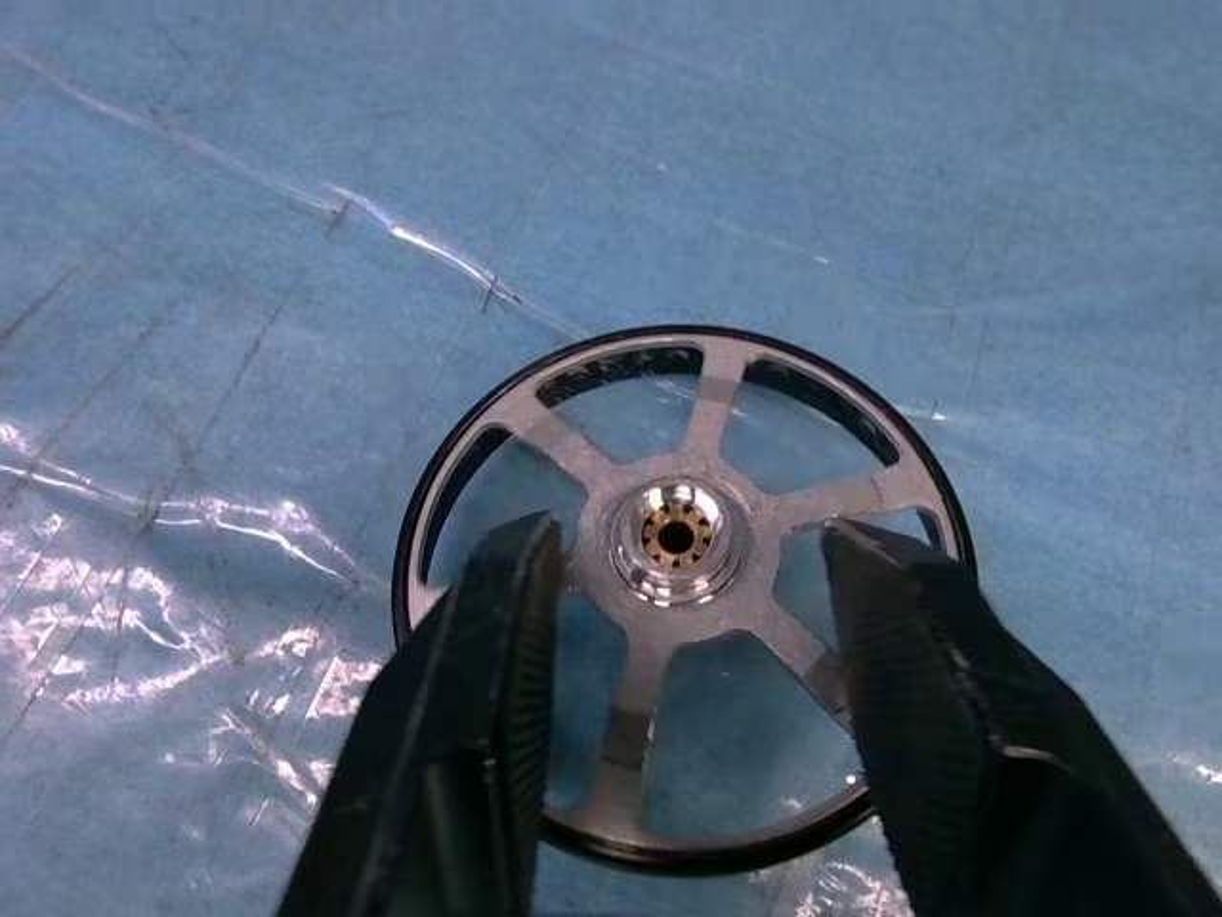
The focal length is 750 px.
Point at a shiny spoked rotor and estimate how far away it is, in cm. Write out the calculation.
Pixel: (676, 543)
Endpoints: (562, 846), (771, 339)
Apparent span = √((771 - 562)² + (846 - 339)²) = 548 px
Physical span ≈ 9.0 cm
Distance from the camera = focal length × physical span / apparent span = 750 × 9.0 / 548 = 12.3 cm
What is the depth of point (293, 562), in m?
0.129
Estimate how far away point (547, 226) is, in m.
0.153
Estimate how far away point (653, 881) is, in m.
0.104
